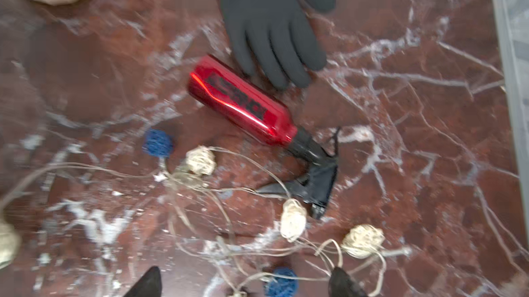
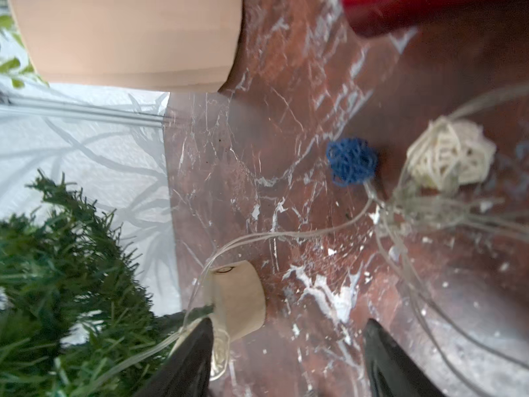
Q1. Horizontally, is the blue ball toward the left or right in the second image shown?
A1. right

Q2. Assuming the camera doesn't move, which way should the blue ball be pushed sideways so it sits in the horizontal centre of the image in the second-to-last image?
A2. right

